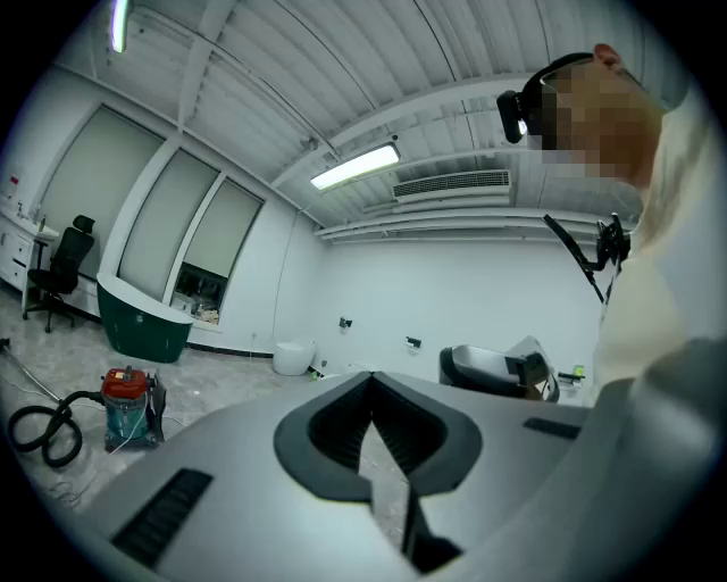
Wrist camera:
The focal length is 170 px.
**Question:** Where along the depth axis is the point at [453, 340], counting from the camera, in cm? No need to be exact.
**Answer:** 180 cm.

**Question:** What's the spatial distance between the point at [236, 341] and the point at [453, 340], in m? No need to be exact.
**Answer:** 3.09 m.

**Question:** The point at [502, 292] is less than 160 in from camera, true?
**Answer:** Yes.

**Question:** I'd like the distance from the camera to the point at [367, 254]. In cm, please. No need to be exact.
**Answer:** 289 cm.

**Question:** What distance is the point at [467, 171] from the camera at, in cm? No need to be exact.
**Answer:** 148 cm.

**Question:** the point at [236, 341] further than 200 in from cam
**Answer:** No.

